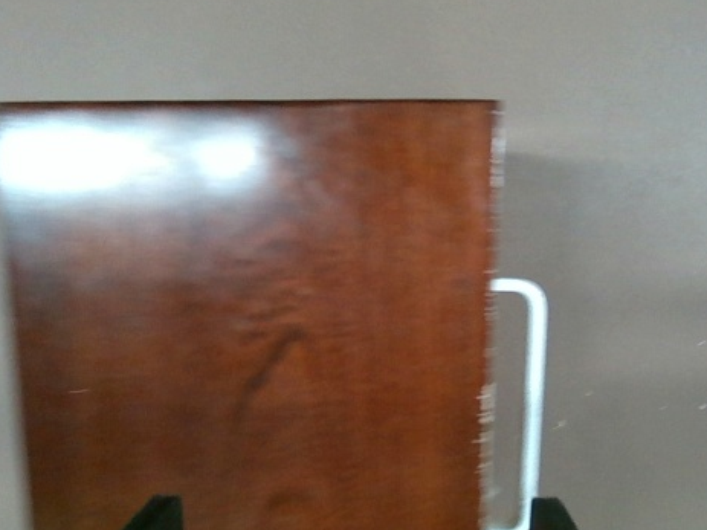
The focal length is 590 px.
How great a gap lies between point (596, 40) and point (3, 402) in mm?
619

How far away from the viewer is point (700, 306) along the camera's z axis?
0.476 metres

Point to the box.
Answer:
(252,359)

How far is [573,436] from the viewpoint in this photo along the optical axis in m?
0.498

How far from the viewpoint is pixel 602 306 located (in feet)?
1.598

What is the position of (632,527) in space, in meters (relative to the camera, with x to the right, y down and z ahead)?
(0.250, 0.235, 0.497)

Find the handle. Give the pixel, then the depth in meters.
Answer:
(533, 403), 0.501 meters

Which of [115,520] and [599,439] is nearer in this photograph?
[115,520]

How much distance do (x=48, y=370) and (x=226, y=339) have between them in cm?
10.2

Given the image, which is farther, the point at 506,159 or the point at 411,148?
the point at 506,159

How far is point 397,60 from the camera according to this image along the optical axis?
0.494m

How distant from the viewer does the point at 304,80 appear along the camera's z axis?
50.6 centimetres

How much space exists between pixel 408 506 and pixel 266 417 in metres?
0.088

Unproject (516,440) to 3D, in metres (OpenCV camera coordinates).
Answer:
(0.144, 0.155, 0.505)

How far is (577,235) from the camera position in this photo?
48.6cm

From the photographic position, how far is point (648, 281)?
480 millimetres

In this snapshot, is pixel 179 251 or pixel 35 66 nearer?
pixel 179 251

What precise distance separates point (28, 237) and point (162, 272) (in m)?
0.075

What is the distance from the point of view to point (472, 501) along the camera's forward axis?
299mm
